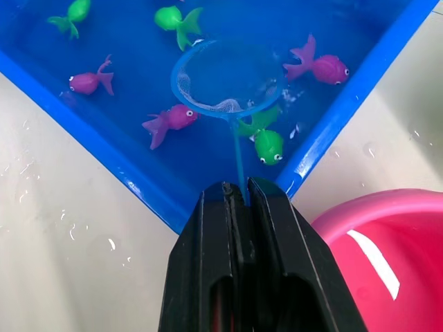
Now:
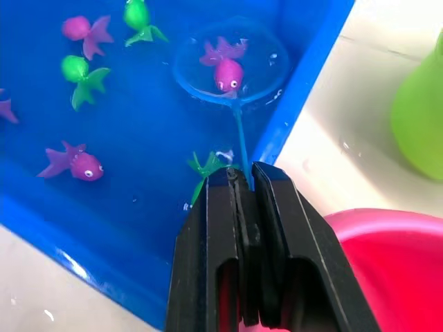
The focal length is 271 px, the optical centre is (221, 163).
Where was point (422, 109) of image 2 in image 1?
out of view
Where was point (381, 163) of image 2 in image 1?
out of view
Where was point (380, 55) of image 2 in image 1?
out of view
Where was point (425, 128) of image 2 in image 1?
out of view
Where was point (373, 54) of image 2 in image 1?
out of view
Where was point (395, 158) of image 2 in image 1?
out of view
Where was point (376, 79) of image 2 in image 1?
out of view
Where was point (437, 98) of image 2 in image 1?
out of view
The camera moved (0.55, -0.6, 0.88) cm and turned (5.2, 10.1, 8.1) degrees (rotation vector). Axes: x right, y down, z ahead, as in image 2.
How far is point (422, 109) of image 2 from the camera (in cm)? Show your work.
Match in image 1: out of view, so can't triangulate
Depth ≈ 16.3 cm
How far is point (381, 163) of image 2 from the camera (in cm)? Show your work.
Match in image 1: out of view, so can't triangulate
Depth ≈ 19.5 cm
